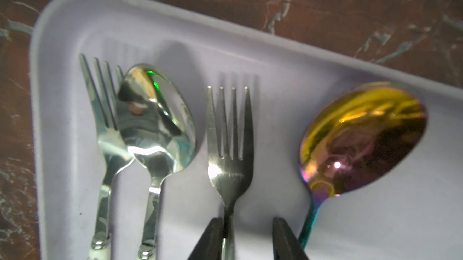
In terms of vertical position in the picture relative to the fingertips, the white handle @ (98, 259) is further down.
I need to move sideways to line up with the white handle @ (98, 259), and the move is 87 millimeters left.
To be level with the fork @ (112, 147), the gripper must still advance 15 millimeters.
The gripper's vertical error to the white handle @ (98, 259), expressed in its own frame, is 23 millimeters down.
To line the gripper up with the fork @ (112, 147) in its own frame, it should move 72 millimeters left and 38 millimeters up.
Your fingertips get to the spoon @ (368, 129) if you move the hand 42 millimeters right, 60 millimeters up and 7 millimeters back.
